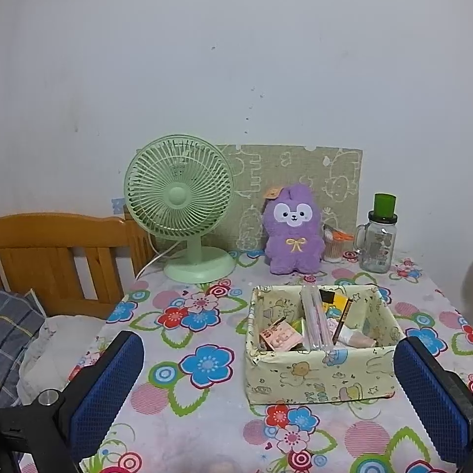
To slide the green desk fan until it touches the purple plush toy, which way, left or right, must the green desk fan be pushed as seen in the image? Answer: right
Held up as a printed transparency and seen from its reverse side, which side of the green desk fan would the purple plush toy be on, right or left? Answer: left
